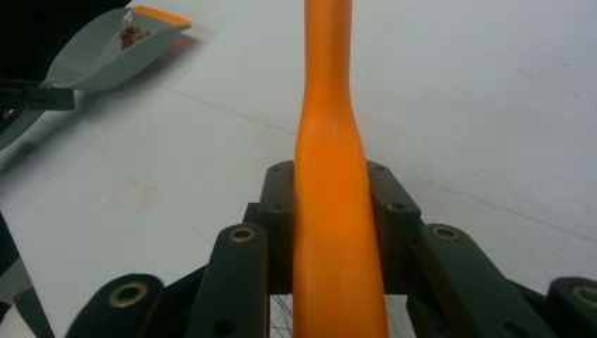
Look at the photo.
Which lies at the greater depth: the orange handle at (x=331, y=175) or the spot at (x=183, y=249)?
spot at (x=183, y=249)
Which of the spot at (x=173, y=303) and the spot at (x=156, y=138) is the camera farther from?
spot at (x=156, y=138)
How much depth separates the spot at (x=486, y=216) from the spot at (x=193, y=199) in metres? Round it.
0.08
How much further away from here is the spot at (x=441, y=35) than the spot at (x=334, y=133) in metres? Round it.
0.11
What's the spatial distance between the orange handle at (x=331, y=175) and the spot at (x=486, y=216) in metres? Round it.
0.10
